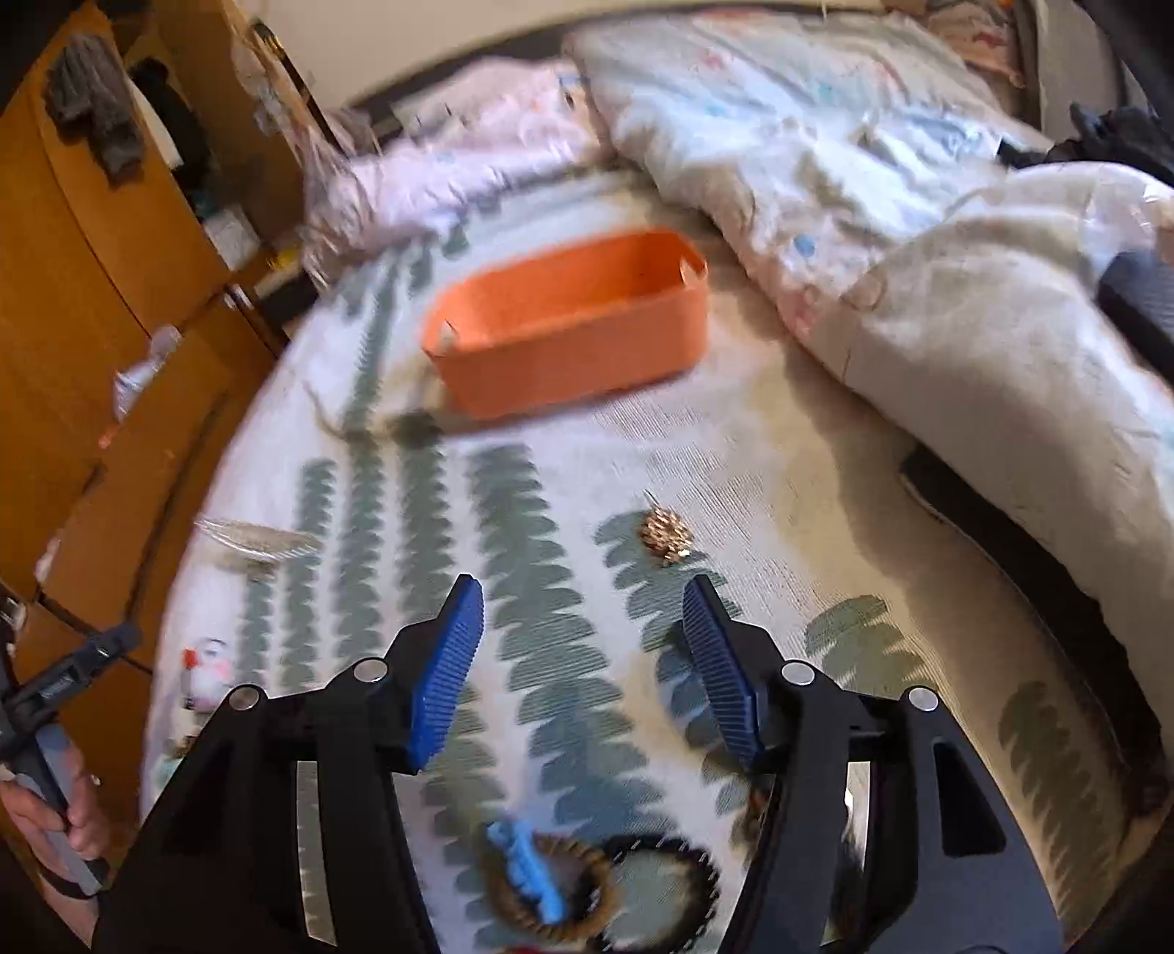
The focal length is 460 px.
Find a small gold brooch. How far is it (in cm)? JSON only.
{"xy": [665, 536], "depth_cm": 22.1}
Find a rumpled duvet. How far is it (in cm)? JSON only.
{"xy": [882, 221], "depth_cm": 23.8}
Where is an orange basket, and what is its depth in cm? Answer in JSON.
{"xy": [572, 337], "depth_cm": 25.6}
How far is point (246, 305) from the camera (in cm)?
122.8
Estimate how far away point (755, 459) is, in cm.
24.0
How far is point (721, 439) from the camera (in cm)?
25.6
